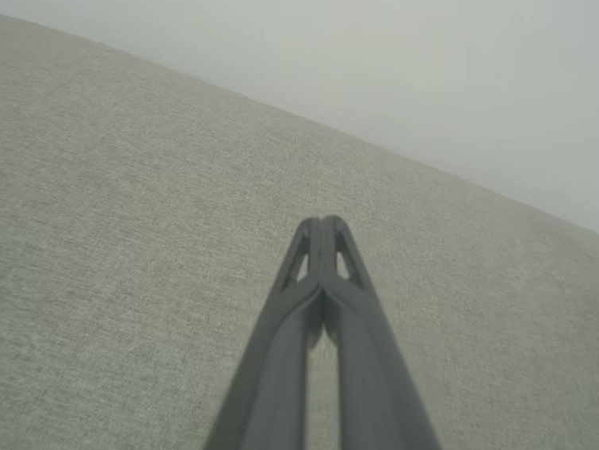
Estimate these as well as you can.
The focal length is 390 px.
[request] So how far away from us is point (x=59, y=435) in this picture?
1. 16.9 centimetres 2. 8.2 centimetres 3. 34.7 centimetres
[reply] 1.
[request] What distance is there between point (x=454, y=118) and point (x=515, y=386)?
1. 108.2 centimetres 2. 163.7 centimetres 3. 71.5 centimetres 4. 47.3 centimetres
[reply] 4.
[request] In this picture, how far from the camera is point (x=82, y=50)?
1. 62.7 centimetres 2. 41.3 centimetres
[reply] 2.
